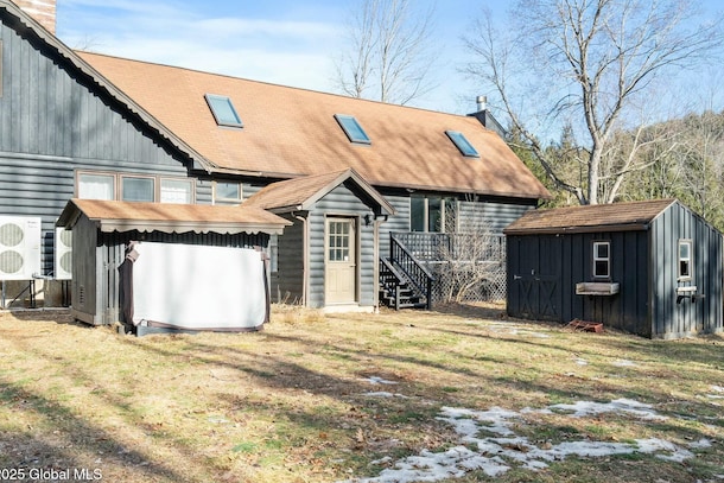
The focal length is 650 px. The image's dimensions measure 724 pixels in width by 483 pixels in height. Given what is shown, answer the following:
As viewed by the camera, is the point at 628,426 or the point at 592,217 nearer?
the point at 628,426

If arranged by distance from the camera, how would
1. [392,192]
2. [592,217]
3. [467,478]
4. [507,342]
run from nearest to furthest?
[467,478], [507,342], [592,217], [392,192]

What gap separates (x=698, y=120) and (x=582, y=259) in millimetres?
24935

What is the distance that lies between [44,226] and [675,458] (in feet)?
46.3

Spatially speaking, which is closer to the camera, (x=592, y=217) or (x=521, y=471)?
(x=521, y=471)

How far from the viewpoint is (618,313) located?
1407 centimetres

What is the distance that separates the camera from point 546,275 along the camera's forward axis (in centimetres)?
1569

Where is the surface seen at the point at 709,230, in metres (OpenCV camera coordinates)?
(7.94, -0.24, 14.84)

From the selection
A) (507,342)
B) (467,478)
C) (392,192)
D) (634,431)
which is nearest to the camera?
(467,478)

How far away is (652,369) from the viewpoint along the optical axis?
9.94m

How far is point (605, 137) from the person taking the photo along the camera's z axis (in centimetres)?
2765

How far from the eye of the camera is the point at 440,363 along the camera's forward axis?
9.71 m

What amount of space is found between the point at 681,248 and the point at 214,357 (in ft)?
34.1

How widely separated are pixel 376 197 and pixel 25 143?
8.34m

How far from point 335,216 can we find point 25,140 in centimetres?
745

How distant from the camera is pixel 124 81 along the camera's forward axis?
19.5 metres

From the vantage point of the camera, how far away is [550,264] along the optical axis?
15.6 m

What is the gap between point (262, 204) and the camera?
16.8 m

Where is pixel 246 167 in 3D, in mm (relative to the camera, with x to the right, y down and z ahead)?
(-3205, -2037, 17939)

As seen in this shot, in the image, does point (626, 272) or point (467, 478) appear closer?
point (467, 478)

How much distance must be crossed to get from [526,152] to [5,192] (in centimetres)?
2612

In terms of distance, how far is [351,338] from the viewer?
11.9 meters

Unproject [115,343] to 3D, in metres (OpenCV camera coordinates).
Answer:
(-3.97, 1.65, 10.44)
